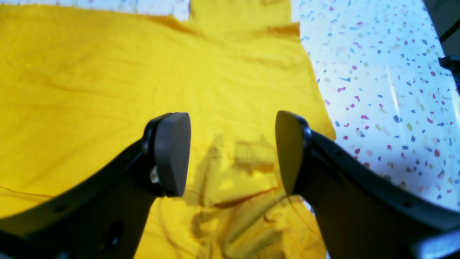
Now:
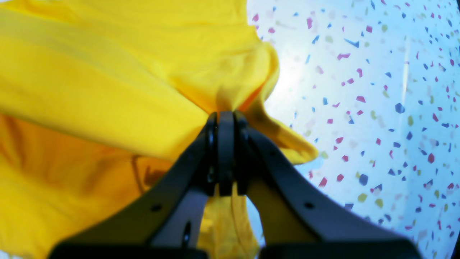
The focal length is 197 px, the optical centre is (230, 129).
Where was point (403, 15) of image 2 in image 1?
[378, 51]
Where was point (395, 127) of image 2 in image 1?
[399, 134]
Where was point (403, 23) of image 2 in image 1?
[380, 57]
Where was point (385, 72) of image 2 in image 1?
[377, 95]
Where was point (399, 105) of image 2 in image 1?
[396, 116]
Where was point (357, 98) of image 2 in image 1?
[361, 117]
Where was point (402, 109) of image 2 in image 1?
[399, 119]
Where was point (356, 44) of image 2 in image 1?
[348, 79]
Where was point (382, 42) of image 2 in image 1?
[367, 74]
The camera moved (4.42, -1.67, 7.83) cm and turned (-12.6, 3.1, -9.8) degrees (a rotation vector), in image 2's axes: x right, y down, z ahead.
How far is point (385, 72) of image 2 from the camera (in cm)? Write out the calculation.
Same point in image 1: (377, 95)
Lens distortion: small
With the camera's turn undone = (377, 95) rotated by (12.6, -3.1, 9.8) degrees = (375, 76)
Parallax in x = 375 − 385 = -10 px
Pixels from centre = 375 − 230 = 145 px
Depth = (focal length × move right − pixels from centre × move ahead) ÷ parallax = (197 × 4.42 − 145 × 7.83) ÷ (-10) = (870.74 − 1135.35) ÷ (-10) = -264.61 ÷ (-10) = 26.5 cm
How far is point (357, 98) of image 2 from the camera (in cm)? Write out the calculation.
Same point in image 1: (361, 117)
Lens distortion: small
With the camera's turn undone = (361, 117) rotated by (12.6, -3.1, 9.8) degrees = (353, 95)
Parallax in x = 353 − 357 = -4 px, too small to triangulate
Depth by eye ≈ 25.2 cm
